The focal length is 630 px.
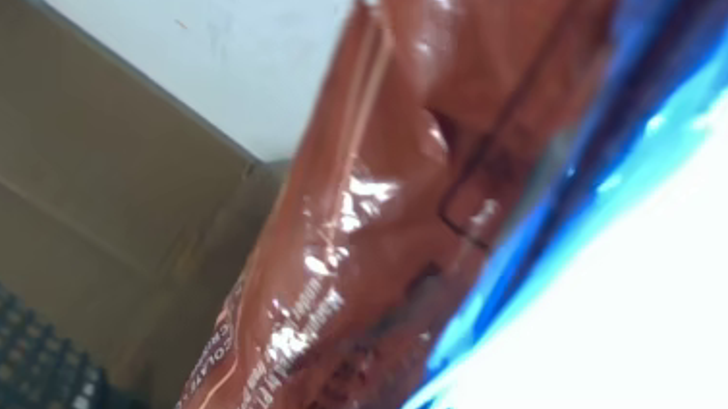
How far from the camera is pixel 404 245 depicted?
2.83 inches

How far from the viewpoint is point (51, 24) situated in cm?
82.5

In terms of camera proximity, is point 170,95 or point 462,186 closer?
point 462,186

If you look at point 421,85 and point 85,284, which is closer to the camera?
point 421,85

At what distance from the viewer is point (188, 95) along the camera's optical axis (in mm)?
798

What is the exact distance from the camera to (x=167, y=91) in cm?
87.2

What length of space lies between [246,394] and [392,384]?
0.018 meters

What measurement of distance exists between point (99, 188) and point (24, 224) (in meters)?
0.116

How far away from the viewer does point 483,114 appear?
67 millimetres

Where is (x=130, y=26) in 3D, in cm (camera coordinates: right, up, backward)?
(-24.5, 18.8, -64.1)

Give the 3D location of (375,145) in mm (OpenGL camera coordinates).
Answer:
(1, 6, -68)

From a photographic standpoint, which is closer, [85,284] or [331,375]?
[331,375]

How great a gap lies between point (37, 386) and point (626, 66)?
53.1cm

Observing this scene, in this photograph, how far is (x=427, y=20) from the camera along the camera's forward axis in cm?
6.3

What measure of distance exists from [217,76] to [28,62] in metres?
0.378

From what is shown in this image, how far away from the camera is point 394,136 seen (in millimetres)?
67

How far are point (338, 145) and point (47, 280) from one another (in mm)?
885

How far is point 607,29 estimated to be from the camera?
6.4cm

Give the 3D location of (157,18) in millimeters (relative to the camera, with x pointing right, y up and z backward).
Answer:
(-187, 168, -555)

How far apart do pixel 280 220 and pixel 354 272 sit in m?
0.011

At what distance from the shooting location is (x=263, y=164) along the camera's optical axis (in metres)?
0.893
